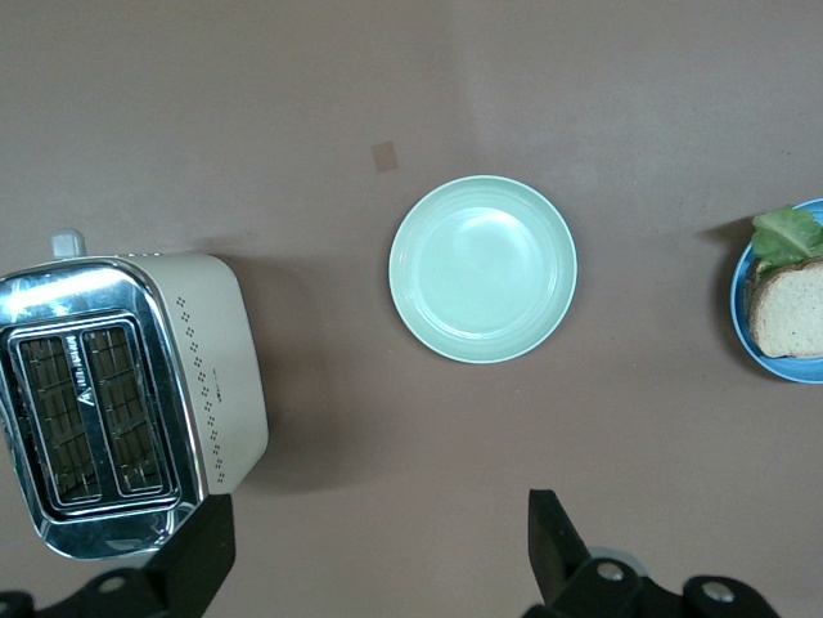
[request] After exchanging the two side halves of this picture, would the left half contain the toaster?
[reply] no
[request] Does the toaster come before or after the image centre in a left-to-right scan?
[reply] before
